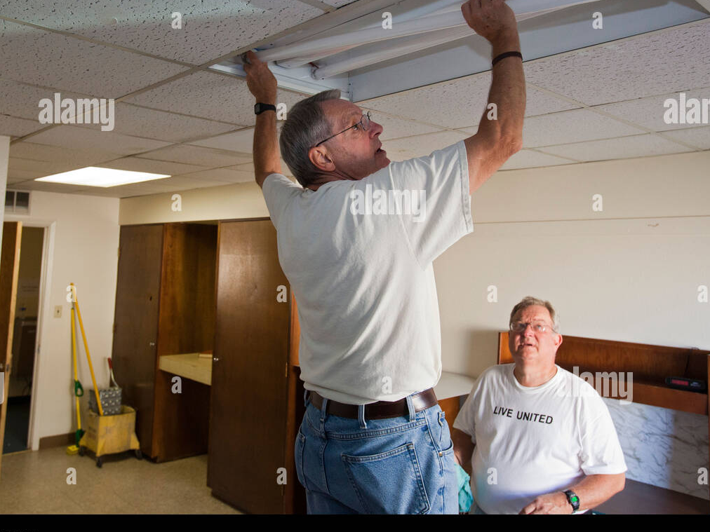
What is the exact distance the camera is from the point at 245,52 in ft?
5.99

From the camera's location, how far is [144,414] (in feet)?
18.3

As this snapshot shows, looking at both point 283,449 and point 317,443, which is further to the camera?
point 283,449

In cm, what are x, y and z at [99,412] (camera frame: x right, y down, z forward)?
(-229, 131, 549)

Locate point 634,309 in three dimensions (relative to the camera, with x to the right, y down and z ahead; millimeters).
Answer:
(1515, 236, 3107)

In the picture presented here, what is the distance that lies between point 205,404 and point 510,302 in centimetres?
342

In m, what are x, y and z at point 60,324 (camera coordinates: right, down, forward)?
(-2.87, 0.56, 5.93)

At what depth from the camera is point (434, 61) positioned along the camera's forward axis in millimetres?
2017

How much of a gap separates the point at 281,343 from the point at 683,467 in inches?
98.3

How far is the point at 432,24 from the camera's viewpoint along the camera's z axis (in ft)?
4.76

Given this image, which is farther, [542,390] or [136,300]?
[136,300]

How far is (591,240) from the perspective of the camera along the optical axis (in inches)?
129

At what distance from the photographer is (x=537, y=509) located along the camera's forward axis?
2090 mm

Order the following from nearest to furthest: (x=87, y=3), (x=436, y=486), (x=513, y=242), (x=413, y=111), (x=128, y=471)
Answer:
(x=436, y=486), (x=87, y=3), (x=413, y=111), (x=513, y=242), (x=128, y=471)

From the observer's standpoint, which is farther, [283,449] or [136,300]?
[136,300]

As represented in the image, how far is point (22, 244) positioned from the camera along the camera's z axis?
758 cm

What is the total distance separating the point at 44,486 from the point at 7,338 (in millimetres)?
1219

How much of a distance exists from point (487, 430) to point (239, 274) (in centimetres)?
251

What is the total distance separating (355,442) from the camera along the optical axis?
1.25m

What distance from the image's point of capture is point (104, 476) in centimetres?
512

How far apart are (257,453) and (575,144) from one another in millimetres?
2995

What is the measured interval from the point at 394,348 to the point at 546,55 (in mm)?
1047

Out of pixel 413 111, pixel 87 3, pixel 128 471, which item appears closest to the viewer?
pixel 87 3
